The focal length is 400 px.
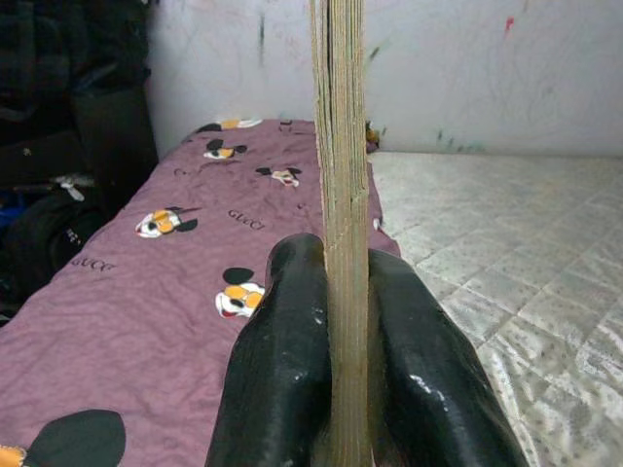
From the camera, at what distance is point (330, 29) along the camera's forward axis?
3.06 inches

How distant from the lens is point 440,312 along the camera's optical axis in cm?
6.7

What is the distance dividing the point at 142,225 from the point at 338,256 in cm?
86.8

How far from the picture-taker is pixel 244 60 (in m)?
1.235

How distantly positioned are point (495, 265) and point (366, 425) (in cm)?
76.5

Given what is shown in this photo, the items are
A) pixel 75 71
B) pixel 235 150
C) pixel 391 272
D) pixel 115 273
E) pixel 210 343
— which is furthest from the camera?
pixel 235 150

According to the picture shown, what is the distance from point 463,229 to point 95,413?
0.752 m

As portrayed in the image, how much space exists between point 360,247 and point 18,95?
116.1 centimetres

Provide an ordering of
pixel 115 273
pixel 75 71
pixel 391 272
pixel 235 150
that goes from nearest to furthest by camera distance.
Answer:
pixel 391 272
pixel 115 273
pixel 75 71
pixel 235 150

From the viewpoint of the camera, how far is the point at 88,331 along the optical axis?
590 millimetres

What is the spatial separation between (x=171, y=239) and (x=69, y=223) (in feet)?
1.413

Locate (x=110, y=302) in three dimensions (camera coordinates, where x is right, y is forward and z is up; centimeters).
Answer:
(-33.2, 64.7, -11.7)

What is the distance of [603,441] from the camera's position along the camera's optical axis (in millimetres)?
451

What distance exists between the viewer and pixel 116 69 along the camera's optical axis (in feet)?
3.192

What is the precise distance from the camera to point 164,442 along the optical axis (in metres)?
0.432

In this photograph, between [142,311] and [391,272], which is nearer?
[391,272]

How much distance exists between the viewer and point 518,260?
0.770 metres

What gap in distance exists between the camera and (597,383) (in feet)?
1.701

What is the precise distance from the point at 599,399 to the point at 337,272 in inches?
23.31

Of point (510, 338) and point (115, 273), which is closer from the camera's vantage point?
point (510, 338)

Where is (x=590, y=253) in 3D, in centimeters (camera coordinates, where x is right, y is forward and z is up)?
(56.1, 79.3, -4.6)

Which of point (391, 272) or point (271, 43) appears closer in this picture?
point (391, 272)

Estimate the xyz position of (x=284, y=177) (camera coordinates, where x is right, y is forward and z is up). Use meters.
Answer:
(-0.073, 1.039, 0.140)
